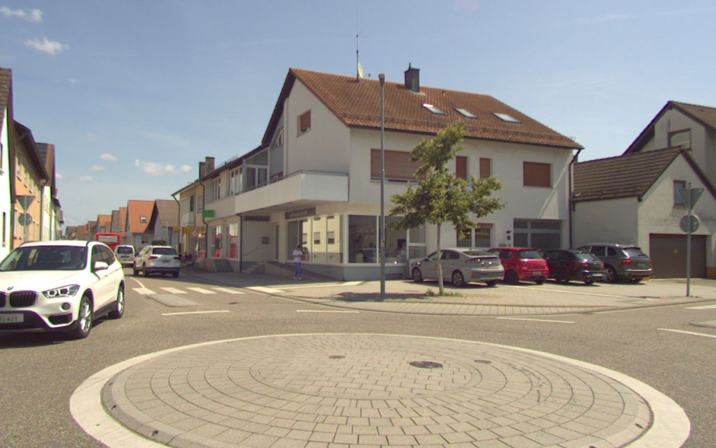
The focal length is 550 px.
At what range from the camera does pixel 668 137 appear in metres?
35.1

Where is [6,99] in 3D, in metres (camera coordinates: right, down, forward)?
(-12.98, -4.49, 19.20)

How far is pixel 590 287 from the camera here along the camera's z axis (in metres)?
23.0

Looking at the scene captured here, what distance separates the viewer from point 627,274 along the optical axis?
24784 mm

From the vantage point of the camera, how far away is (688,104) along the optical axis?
35524mm

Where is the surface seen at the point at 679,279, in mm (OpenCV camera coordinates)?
(15402, 2606, 28089)

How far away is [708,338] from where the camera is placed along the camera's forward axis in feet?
31.5

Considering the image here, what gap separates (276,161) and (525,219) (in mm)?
14414

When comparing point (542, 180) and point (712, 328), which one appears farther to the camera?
point (542, 180)

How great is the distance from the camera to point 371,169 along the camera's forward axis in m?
25.0

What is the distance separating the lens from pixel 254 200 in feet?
95.3

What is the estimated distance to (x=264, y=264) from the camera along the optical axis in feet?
110

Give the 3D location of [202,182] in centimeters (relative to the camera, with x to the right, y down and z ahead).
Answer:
(-1188, -305, 4099)

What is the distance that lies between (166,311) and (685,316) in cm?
1173

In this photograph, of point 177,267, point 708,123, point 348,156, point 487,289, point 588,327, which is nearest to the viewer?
point 588,327

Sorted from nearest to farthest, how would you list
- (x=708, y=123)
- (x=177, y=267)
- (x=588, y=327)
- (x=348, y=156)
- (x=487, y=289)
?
(x=588, y=327) < (x=487, y=289) < (x=348, y=156) < (x=177, y=267) < (x=708, y=123)

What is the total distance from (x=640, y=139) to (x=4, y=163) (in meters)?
35.6

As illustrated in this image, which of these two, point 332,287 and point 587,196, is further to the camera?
point 587,196

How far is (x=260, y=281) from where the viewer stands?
26708mm

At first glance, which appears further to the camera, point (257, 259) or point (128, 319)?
point (257, 259)

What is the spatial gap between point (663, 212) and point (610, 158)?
495cm

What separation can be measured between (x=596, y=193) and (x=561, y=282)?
7.43 m

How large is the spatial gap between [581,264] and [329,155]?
464 inches
